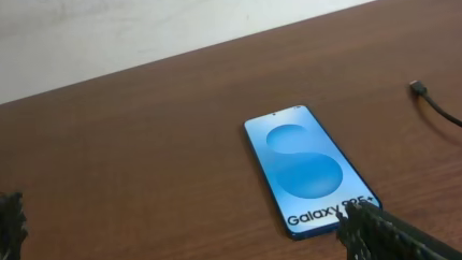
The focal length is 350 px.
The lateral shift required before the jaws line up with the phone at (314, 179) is 109 millimetres to the right.
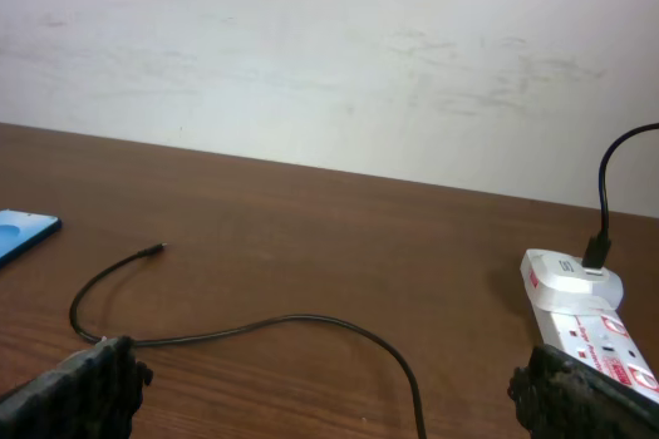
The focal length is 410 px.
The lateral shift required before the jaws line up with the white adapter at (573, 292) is 195 millimetres to the right.
